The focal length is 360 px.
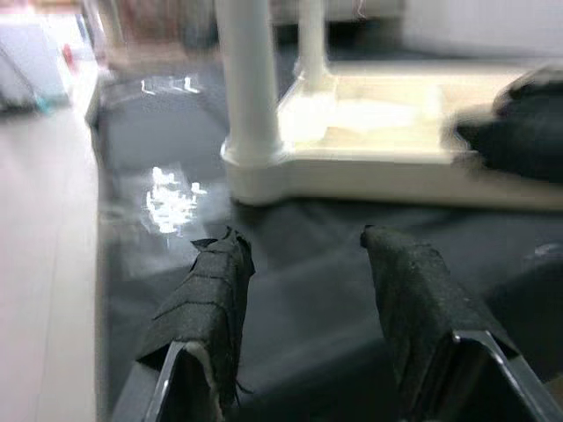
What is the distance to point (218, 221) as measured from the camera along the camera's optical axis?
0.26 metres

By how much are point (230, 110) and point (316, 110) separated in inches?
7.13

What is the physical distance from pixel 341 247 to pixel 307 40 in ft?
1.32

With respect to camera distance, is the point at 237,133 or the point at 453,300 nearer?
the point at 453,300

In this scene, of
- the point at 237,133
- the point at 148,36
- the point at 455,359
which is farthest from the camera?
the point at 148,36

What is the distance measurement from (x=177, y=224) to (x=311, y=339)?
5.55 inches

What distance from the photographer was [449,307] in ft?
0.21

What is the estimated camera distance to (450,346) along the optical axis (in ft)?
0.19

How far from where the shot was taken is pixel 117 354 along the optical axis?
0.17 meters

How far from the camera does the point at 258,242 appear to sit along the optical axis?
0.781 feet

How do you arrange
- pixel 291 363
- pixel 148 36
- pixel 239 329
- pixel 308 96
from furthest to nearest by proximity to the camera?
1. pixel 148 36
2. pixel 308 96
3. pixel 291 363
4. pixel 239 329

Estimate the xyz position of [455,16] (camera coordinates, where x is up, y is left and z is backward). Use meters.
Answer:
(0.486, -0.427, -0.880)

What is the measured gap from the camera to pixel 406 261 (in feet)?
0.25

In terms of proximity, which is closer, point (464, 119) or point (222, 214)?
point (464, 119)

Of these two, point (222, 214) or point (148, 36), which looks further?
point (148, 36)

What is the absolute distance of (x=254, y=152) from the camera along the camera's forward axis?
0.882 ft

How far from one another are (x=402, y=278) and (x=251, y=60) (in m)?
0.20

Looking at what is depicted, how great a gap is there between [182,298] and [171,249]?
6.94 inches

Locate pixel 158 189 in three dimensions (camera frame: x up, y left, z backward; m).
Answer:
(0.019, 0.109, -0.311)

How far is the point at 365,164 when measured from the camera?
26.8cm

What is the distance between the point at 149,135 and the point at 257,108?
0.23m

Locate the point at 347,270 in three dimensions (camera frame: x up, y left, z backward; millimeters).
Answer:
(-35, -37, -209)

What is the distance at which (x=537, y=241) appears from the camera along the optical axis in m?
0.22
